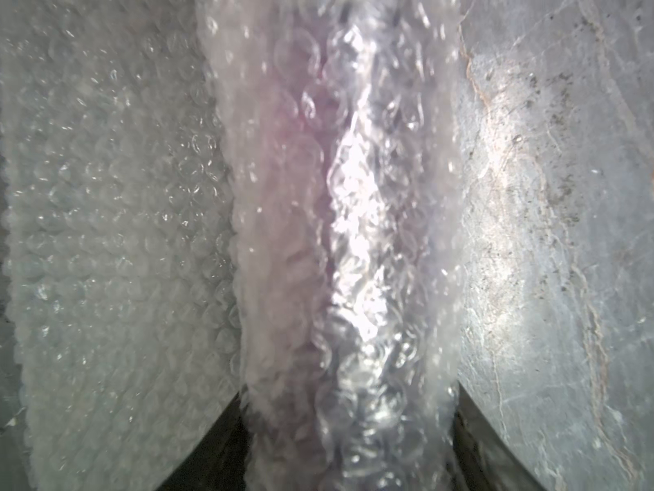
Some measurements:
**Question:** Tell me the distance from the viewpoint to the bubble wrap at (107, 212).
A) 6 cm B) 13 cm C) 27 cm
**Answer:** B

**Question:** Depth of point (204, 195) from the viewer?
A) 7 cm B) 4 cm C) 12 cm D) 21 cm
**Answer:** C

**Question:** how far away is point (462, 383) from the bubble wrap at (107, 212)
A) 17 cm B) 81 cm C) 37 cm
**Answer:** A

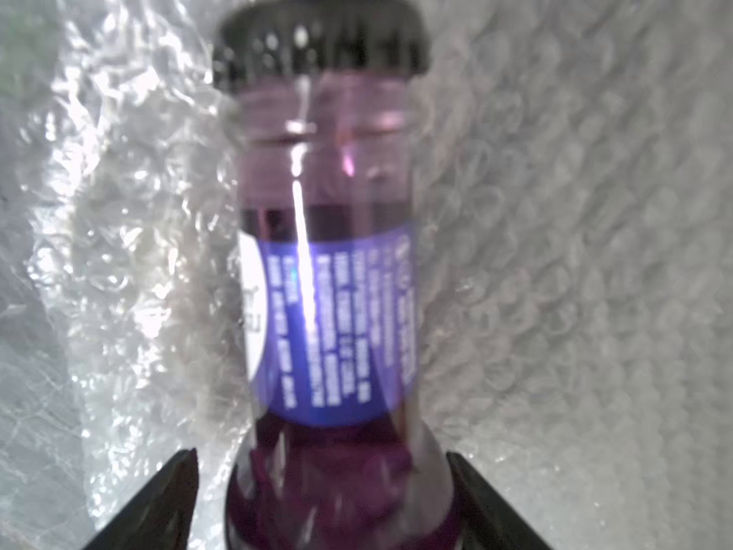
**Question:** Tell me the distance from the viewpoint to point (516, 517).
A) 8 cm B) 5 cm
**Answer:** A

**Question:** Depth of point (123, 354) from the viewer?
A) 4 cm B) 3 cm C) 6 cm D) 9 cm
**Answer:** D

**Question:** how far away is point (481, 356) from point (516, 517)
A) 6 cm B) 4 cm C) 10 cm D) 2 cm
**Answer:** B

